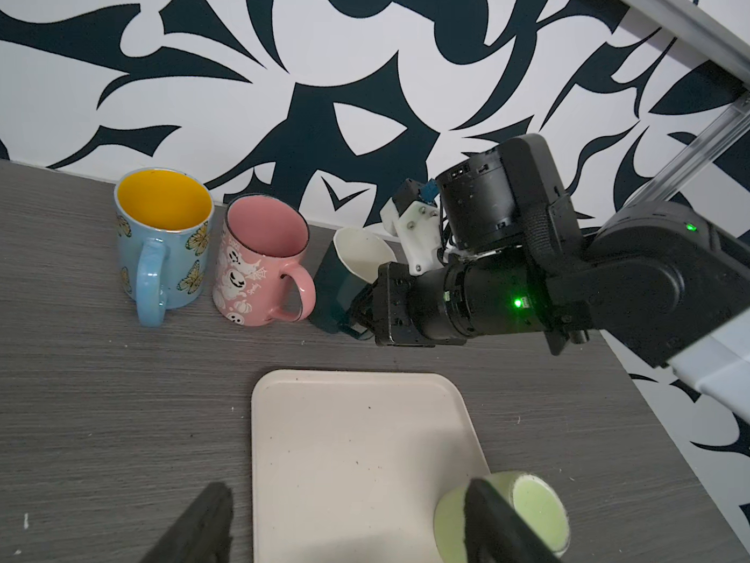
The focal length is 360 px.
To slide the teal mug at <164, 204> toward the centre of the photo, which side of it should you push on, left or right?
left
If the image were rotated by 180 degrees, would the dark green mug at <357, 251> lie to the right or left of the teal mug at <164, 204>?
left
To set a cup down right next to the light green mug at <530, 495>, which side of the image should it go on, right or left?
right
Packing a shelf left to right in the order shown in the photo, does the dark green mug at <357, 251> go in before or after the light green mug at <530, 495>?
before
